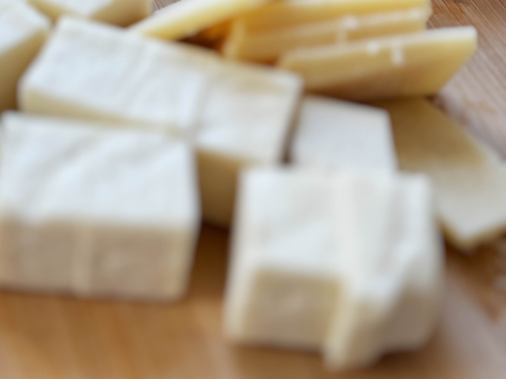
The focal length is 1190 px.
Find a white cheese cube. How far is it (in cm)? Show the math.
Location: (168, 99)
Opposite edges: (39, 57), (285, 139)
Apparent span = sqrt((285 - 39)**2 + (139 - 57)**2) = 259 px
Actual span ~ 6.1 cm
Depth = focal length * actual span / apparent span = 1190 * 6.1 / 259 = 28.0 cm
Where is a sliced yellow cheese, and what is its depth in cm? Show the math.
Location: (319, 33)
Opposite edges: (221, 48), (430, 16)
Apparent span = sqrt((430 - 221)**2 + (48 - 16)**2) = 211 px
Actual span ~ 5.2 cm
Depth = focal length * actual span / apparent span = 1190 * 5.2 / 211 = 29.3 cm
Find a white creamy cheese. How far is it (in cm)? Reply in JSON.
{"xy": [88, 211], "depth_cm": 25.5}
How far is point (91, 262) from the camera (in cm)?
26.2
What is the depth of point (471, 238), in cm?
27.5
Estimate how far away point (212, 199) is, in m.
0.281
